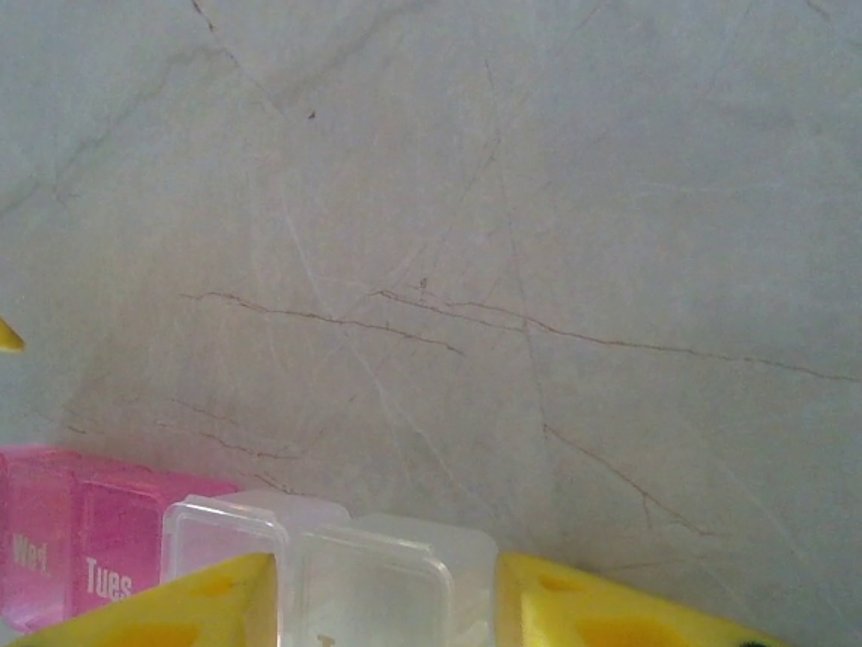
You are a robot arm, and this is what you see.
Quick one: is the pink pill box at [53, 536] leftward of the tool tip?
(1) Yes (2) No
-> (1) Yes
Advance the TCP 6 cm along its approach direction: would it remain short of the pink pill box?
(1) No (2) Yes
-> (1) No
